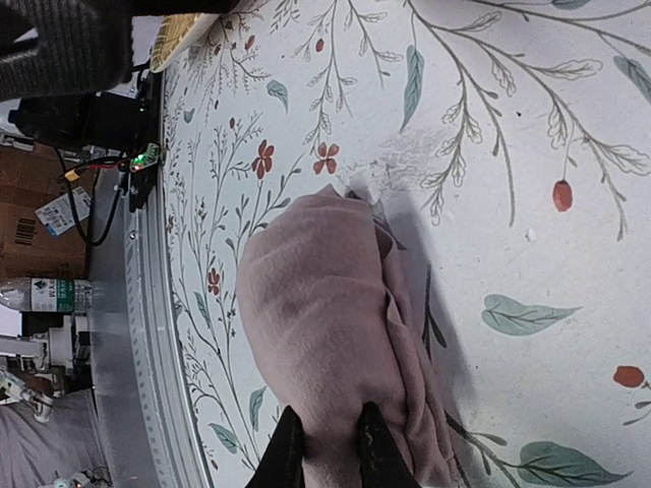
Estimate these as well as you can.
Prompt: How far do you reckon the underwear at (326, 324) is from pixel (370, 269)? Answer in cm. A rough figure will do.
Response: 2 cm.

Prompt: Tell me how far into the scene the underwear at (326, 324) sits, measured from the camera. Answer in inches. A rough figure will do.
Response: 3 in.

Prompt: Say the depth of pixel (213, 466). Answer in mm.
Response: 187 mm.

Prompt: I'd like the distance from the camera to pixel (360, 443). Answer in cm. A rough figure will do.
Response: 8 cm.

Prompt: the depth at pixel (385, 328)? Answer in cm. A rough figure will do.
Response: 10 cm.

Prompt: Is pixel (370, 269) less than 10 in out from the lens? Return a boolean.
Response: True

